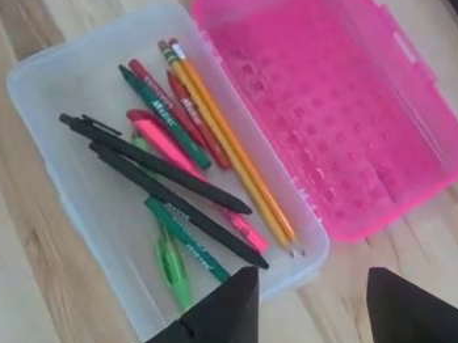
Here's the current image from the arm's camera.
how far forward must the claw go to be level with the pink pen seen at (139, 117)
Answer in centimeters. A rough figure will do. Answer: 21 centimeters
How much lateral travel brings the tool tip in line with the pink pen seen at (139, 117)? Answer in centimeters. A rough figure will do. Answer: Left: 11 centimeters
